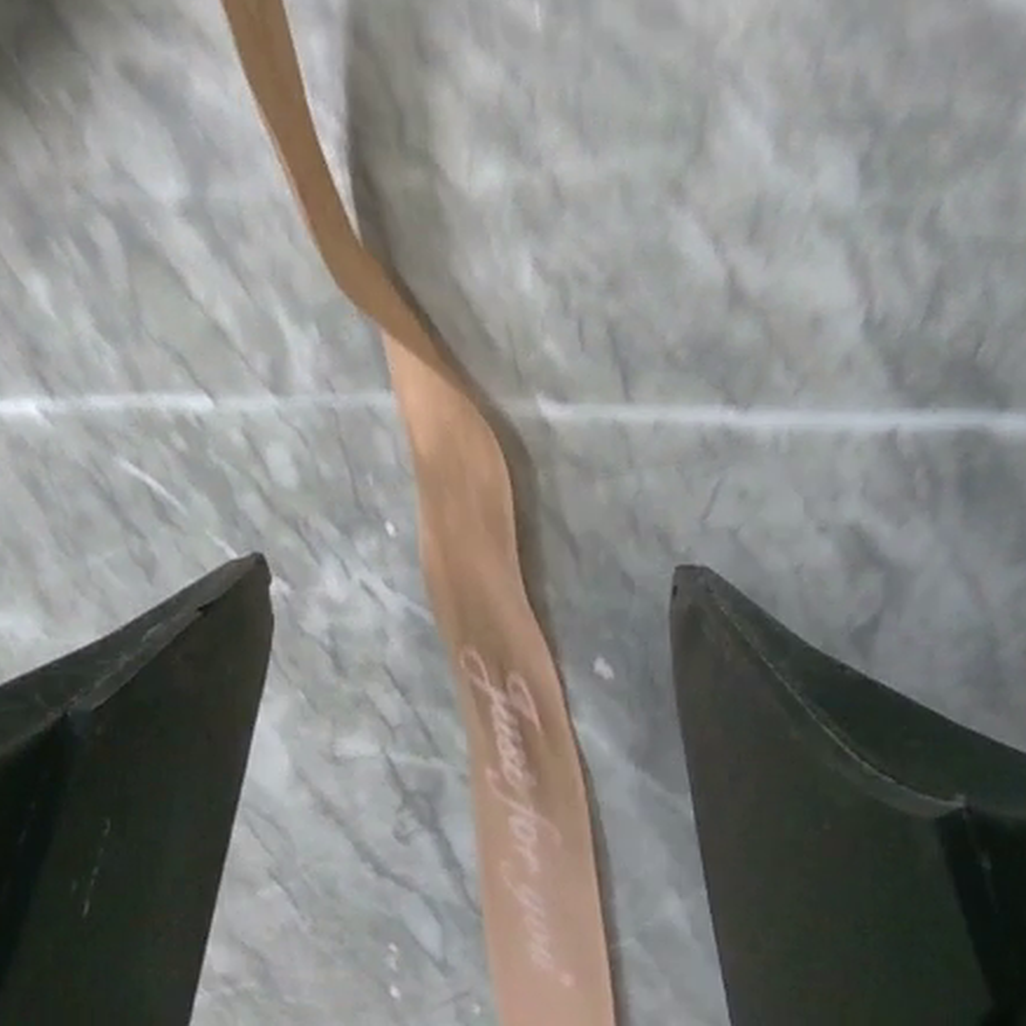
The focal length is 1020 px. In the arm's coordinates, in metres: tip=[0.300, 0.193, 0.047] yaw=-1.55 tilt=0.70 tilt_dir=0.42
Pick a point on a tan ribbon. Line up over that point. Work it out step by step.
Tan ribbon: at (530, 792)
Where the gripper would land: (542, 513)
Offset right in the picture ≈ -0.002 m
Offset up in the picture ≈ -0.058 m
Picture right, in the arm's axes = (cos(yaw), sin(yaw)) = (cos(-1.55), sin(-1.55)) = (0.021, -1.000)
Picture up, in the arm's axes = (-sin(yaw), cos(yaw)) = (1.000, 0.021)
Move = offset right * picture right + offset up * picture up = -0.002 * (0.021, -1.000) + (-0.058) * (1.000, 0.021) = (-0.058, 0.001) m
New position = tip + move = (0.300, 0.193) + (-0.058, 0.001) = (0.242, 0.194) m
Length of the move = sqrt((-0.058)^2 + 0.001^2) = 0.058 m
Lined up already (within 0.02 m)? 0.058 >= 0.02, so no
